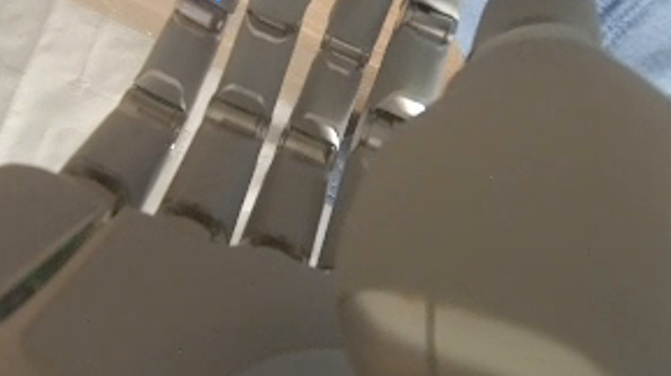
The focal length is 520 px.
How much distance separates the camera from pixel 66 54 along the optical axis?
58.8 centimetres

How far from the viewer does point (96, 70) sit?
1.970 feet

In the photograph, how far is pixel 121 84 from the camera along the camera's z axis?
24.06 inches

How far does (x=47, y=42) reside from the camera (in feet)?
1.901

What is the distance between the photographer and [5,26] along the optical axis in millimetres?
564
